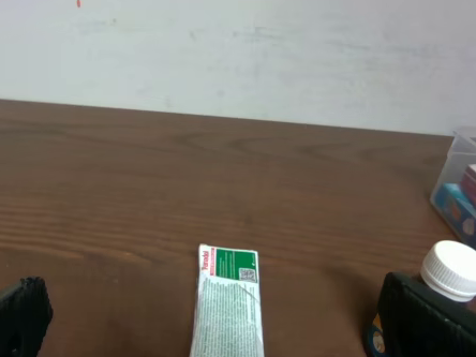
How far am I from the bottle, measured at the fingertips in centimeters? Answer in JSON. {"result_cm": 17.2}
